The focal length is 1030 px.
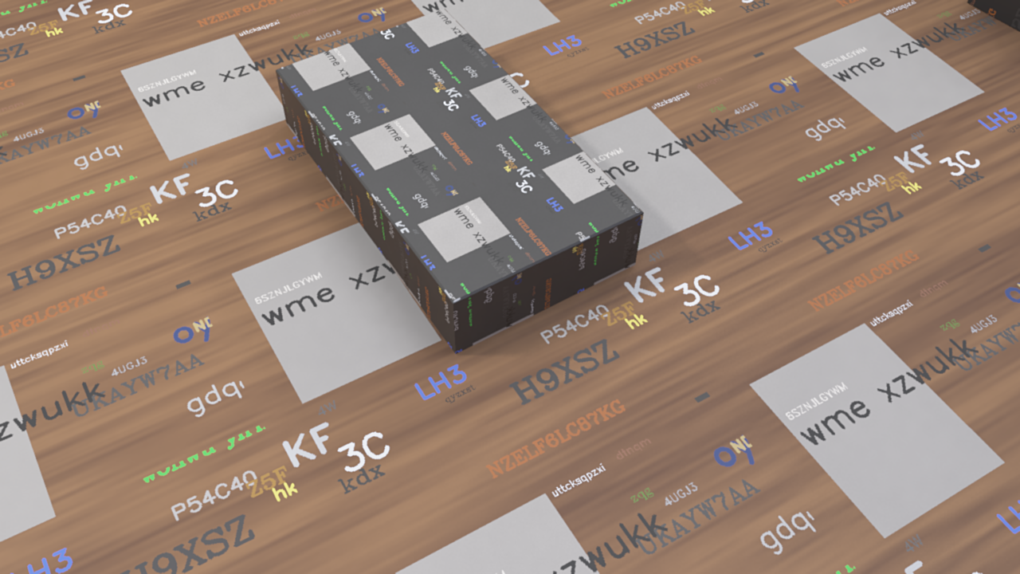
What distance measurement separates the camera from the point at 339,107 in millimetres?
483

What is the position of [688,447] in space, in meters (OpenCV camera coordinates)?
(0.071, 0.064, 0.411)

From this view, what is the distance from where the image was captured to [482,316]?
0.429 metres

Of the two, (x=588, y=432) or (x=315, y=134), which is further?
(x=315, y=134)

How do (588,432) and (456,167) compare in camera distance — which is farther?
(456,167)

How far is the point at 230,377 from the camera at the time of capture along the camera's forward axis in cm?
42.9

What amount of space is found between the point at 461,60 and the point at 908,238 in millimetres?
229

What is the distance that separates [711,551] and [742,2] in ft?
1.136

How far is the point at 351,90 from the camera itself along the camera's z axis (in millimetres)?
491

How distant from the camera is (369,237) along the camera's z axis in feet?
1.574

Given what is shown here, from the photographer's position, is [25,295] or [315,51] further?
[315,51]

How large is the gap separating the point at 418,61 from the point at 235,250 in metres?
0.128

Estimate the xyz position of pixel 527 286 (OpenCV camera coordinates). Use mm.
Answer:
(7, 0, 432)

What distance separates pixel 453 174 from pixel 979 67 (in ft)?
1.019

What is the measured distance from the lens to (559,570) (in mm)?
377

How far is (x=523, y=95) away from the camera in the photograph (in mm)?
490

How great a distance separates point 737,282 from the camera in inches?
18.32
